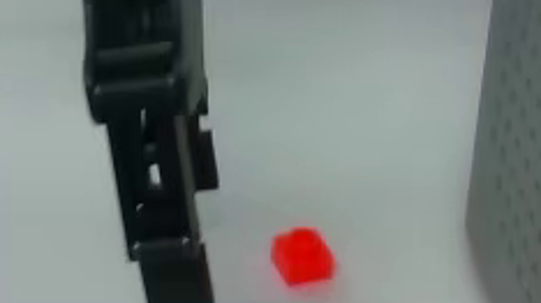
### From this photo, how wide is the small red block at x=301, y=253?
roughly 0.7 inches

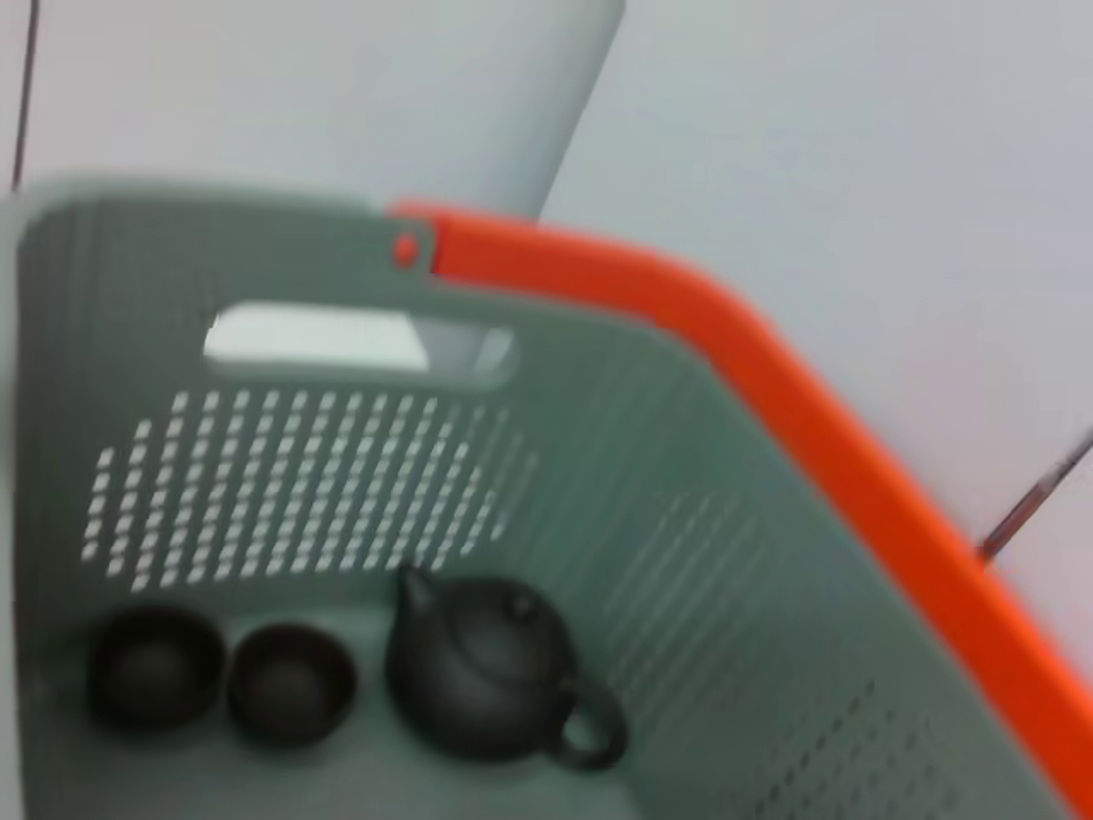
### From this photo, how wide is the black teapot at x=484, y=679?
roughly 3.3 inches

